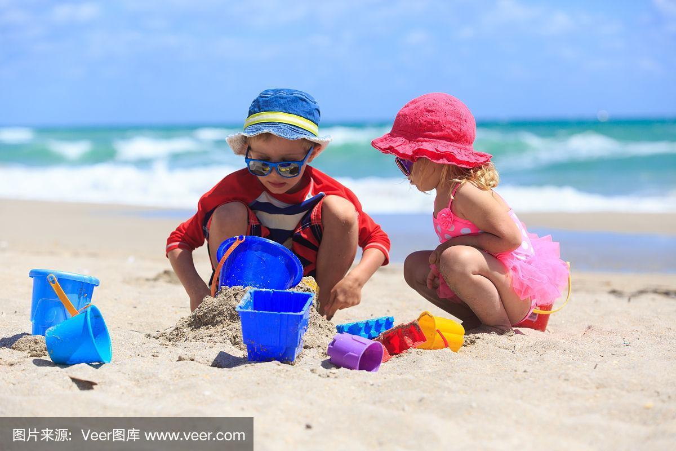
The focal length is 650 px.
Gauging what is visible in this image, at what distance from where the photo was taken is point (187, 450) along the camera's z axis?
1803 mm

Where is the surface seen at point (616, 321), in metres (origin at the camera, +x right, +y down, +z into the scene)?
(1.55, 0.53, 3.64)

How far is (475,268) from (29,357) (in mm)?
1880

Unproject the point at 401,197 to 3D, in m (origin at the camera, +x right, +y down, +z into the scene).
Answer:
(1.06, -0.47, 10.95)

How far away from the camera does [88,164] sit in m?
19.8

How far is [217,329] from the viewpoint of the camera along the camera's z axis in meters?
2.87

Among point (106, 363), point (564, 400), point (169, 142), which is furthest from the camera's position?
point (169, 142)

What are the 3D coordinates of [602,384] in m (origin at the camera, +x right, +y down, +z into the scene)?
(0.92, 0.55, 2.28)

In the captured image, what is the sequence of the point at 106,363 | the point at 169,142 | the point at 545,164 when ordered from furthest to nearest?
the point at 169,142 > the point at 545,164 > the point at 106,363

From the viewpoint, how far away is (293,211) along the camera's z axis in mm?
3295

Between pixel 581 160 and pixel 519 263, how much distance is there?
16041mm

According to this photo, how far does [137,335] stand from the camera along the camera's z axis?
3.09m

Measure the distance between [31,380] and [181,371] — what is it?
50cm

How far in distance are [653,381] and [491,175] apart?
1.14 meters

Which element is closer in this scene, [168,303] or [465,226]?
[465,226]

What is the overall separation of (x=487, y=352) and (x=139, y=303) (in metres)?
2.21

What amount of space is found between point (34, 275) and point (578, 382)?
2146 millimetres

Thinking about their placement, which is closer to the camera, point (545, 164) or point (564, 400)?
point (564, 400)

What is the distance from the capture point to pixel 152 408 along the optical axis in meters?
2.03

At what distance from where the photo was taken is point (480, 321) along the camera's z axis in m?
3.13

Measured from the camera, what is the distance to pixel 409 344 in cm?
275

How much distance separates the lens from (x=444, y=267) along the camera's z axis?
294 cm

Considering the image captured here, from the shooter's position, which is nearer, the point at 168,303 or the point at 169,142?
the point at 168,303
